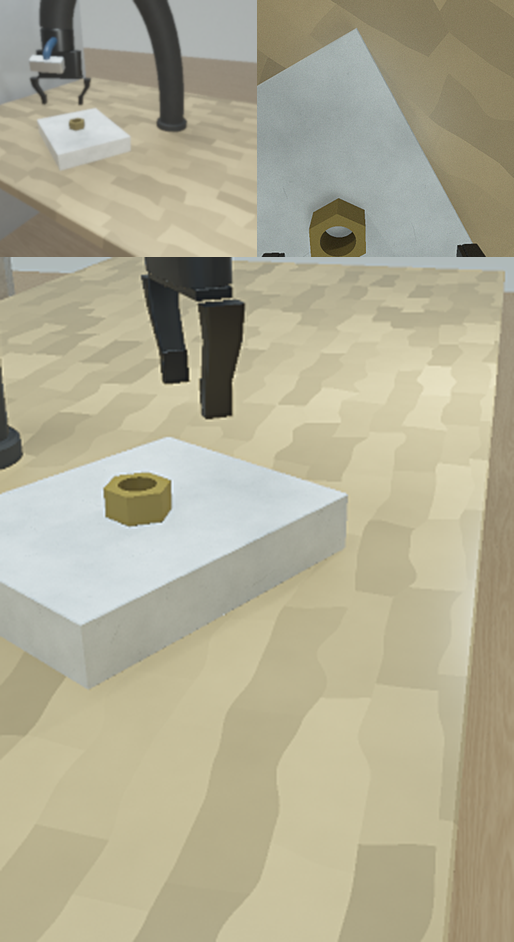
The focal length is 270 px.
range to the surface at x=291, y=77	17 cm
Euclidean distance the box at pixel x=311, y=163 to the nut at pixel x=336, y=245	6 cm
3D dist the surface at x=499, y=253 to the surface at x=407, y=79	21 cm
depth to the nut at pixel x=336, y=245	20 cm
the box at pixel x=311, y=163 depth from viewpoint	19 cm
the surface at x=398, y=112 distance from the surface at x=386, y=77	5 cm
